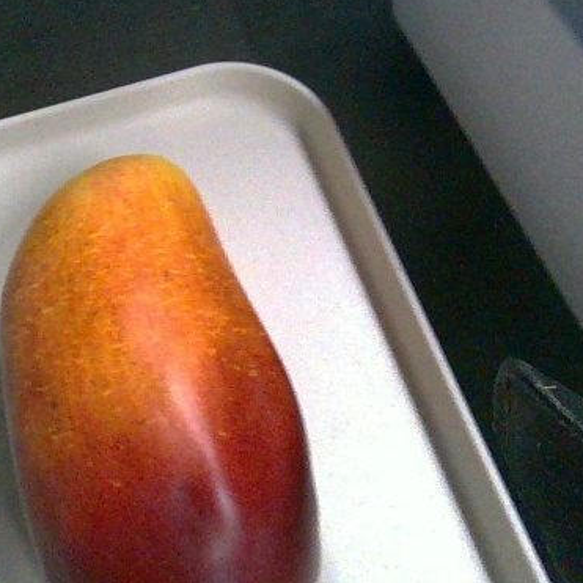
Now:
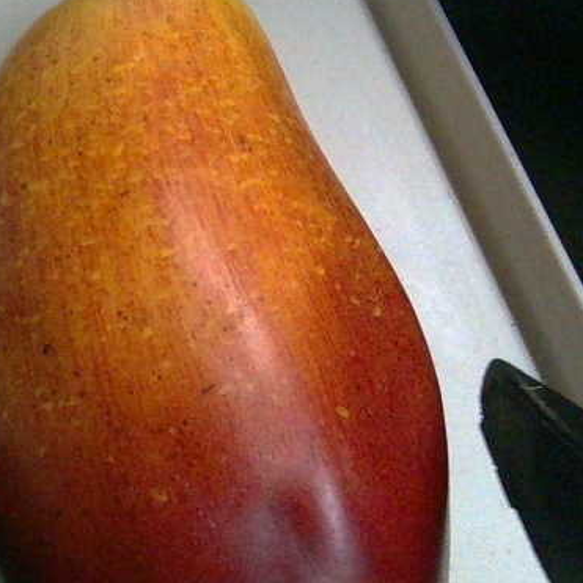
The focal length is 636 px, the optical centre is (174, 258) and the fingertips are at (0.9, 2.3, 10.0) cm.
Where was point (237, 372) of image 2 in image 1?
[157, 411]
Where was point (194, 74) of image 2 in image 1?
[138, 235]
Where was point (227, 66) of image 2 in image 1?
[160, 227]
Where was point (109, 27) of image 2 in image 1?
[88, 208]
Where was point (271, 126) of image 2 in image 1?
[187, 262]
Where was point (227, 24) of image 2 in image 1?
[163, 197]
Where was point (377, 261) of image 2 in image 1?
[259, 342]
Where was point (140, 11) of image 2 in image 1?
[107, 197]
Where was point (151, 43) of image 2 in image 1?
[113, 217]
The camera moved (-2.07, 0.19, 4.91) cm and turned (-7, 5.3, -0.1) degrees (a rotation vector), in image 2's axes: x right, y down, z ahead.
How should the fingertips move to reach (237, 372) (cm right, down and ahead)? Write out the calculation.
Match in image 1: (157, 411)
Lens distortion: small
Without the rotation = (157, 411) rotated by (7, -5.3, 0.1) degrees = (99, 331)
Parallax in x = 99 − 237 = -138 px
Pixels from centre = 99 − 174 = -75 px
Depth = (focal length × move right − pixels from centre × move ahead) ÷ parallax = (636 × (-2.07) − (-75) × 4.91) ÷ (-138) = (-1316.52 − (-368.25)) ÷ (-138) = -948.27 ÷ (-138) = 6.9 cm
Right of the camera = (x − centre x) × depth ÷ focal length = (237 − 174) × 6.9 ÷ 636 = 0.7 cm
Down from the camera = (y − centre y) × depth ÷ focal length = (372 − 258) × 6.9 ÷ 636 = 1.2 cm
From the fingertips = (right, down, depth) − fingertips = (0.7, 1.2, 6.9) − (0.9, 2.3, 10.0) = (-0.2, -1.1, -3.1) cm
Between the fingers? no
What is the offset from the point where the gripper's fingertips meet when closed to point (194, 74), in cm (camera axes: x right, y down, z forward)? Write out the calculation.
Match in image 1: (138, 235)
Lens distortion: small
Without the rotation = (138, 235) rotated by (7, -5.3, 0.1) degrees = (78, 156)
Parallax in x = 78 − 194 = -116 px
Pixels from centre = 78 − 174 = -96 px
Depth = (focal length × move right − pixels from centre × move ahead) ÷ parallax = (636 × (-2.07) − (-96) × 4.91) ÷ (-116) = (-1316.52 − (-471.36)) ÷ (-116) = -845.16 ÷ (-116) = 7.3 cm
Right of the camera = (x − centre x) × depth ÷ focal length = (194 − 174) × 7.3 ÷ 636 = 0.2 cm
Down from the camera = (y − centre y) × depth ÷ focal length = (74 − 258) × 7.3 ÷ 636 = -2.1 cm
From the fingertips = (right, down, depth) − fingertips = (0.2, -2.1, 7.3) − (0.9, 2.3, 10.0) = (-0.7, -4.4, -2.7) cm
Between the fingers? no
